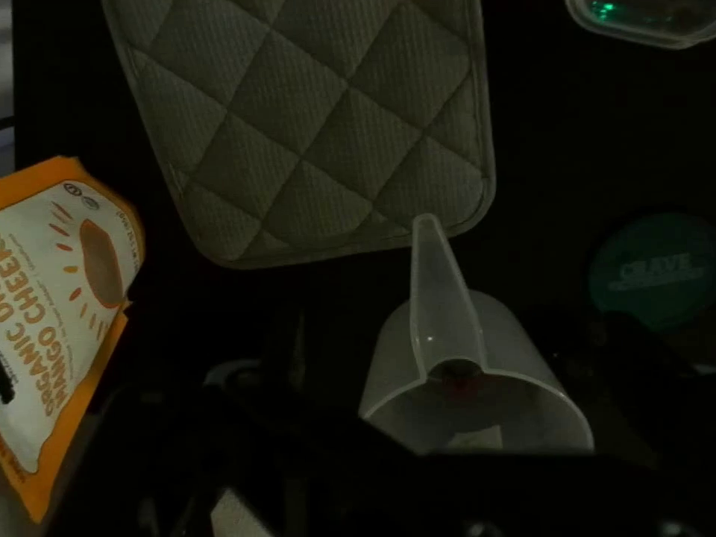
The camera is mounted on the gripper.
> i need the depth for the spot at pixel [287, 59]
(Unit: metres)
Maybe 0.314 meters.
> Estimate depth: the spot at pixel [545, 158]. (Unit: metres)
It's 0.342 meters away.
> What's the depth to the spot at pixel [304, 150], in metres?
I'd estimate 0.336 meters.
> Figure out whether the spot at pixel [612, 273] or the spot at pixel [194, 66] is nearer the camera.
It's the spot at pixel [194, 66].
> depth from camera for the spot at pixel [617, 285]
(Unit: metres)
The depth is 0.375 meters.
